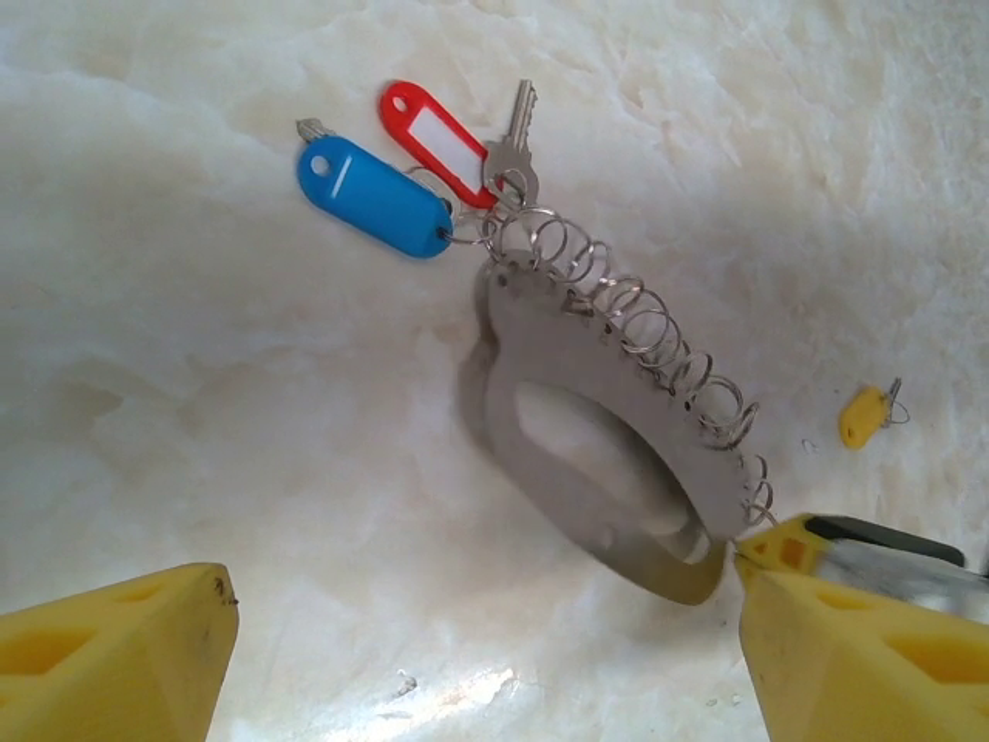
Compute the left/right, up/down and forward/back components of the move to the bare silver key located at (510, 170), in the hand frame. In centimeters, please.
0.7 right / 4.3 up / 15.2 forward
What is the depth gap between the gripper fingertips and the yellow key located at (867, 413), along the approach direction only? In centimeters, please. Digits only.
22.0
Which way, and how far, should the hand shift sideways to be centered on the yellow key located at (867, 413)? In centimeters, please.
20.8 right
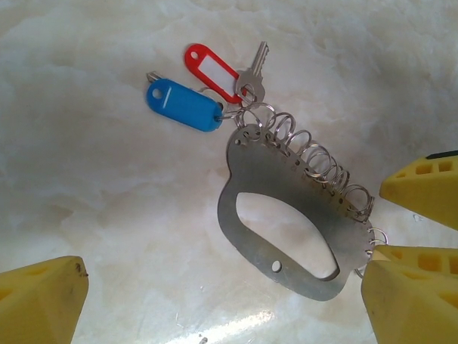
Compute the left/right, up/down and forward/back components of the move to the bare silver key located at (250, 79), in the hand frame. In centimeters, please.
1.8 right / 3.4 up / 14.5 forward
